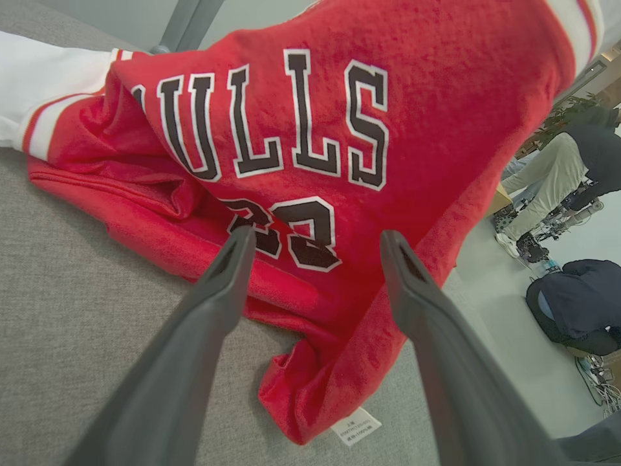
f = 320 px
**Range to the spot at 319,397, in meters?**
0.180 m

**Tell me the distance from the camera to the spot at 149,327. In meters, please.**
0.170 m

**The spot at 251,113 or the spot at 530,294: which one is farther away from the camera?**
the spot at 530,294

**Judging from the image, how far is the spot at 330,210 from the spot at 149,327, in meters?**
0.118 m

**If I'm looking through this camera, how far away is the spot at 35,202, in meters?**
0.160 m

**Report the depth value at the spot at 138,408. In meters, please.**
0.057 m

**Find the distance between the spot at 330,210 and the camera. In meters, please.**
0.173 m

